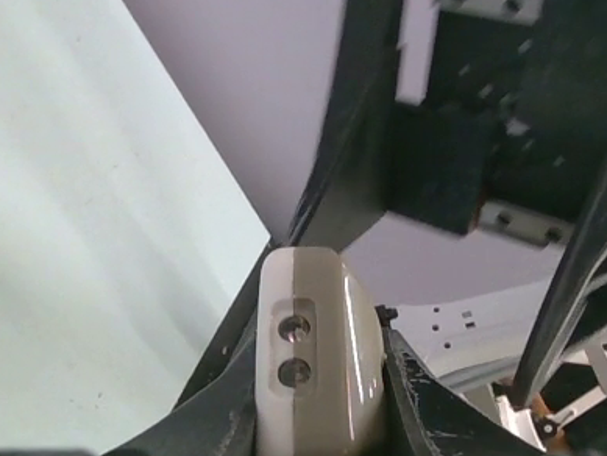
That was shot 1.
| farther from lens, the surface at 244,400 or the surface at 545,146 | the surface at 545,146 |
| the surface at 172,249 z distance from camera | 58 cm |
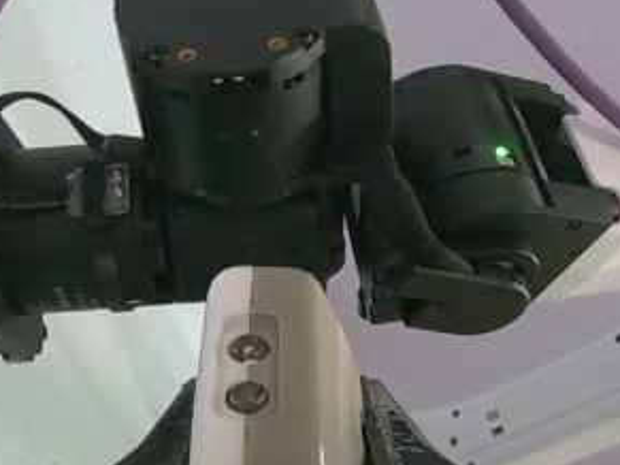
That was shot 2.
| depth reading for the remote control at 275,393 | 10 cm |
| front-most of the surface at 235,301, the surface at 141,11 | the surface at 235,301 |
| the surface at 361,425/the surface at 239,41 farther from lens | the surface at 239,41 |
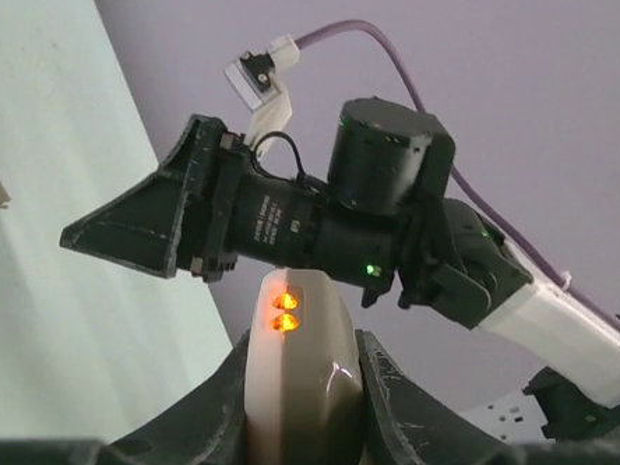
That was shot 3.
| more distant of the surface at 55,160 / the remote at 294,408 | the surface at 55,160 |
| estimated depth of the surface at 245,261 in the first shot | 69 cm |
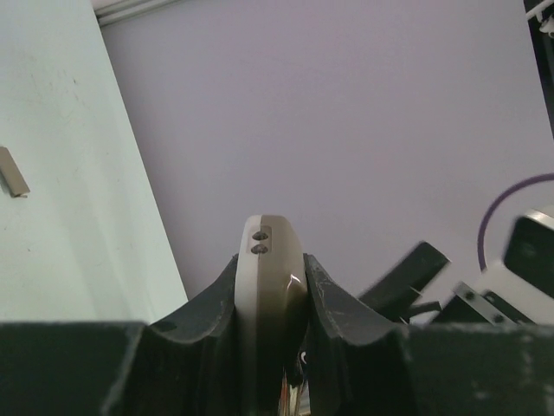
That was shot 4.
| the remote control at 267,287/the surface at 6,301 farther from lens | the surface at 6,301 |
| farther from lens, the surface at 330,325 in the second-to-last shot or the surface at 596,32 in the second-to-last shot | the surface at 596,32 in the second-to-last shot |
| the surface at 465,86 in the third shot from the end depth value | 28 cm |
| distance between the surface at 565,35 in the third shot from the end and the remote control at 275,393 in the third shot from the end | 73 cm |
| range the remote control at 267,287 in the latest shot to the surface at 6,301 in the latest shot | 36 cm |
